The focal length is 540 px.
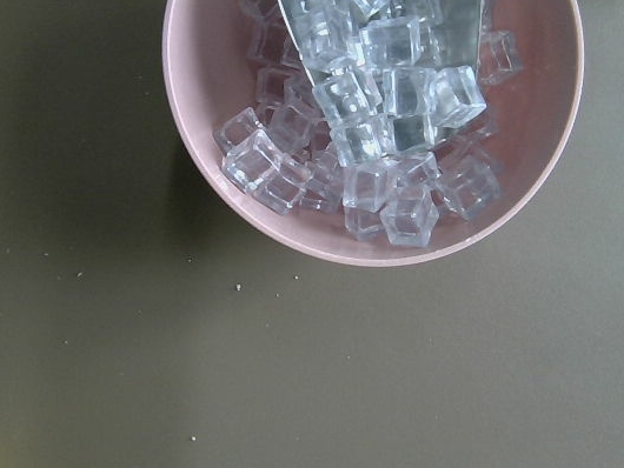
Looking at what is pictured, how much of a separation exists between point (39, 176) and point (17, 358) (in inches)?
4.50

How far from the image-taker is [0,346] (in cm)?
33.9

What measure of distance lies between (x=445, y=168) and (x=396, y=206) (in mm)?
39

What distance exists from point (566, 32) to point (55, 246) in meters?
0.314

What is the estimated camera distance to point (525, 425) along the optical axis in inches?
14.58

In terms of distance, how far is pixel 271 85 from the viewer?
318 millimetres

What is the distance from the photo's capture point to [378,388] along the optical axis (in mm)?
361

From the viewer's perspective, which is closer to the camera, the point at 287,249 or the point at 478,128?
the point at 478,128

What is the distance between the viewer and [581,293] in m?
0.370

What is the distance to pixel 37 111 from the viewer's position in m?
0.335

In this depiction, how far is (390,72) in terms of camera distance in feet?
0.845

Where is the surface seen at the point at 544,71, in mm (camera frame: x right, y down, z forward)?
(122, -86, 285)

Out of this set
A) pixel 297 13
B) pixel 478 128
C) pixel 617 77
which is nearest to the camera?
pixel 297 13

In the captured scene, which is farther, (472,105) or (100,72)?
(100,72)

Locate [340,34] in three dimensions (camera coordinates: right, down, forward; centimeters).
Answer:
(1.4, -9.5, 25.7)

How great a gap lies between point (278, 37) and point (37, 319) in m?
0.229

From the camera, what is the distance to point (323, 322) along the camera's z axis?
0.356 metres

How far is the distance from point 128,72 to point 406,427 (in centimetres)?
29.1

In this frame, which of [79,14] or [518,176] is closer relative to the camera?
[518,176]

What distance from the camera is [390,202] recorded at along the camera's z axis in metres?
0.276

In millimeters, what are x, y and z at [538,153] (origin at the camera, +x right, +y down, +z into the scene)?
(113, -40, 273)

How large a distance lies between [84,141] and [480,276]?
0.271 m

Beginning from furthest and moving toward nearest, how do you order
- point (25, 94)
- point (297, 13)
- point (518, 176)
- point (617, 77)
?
point (617, 77) → point (25, 94) → point (518, 176) → point (297, 13)
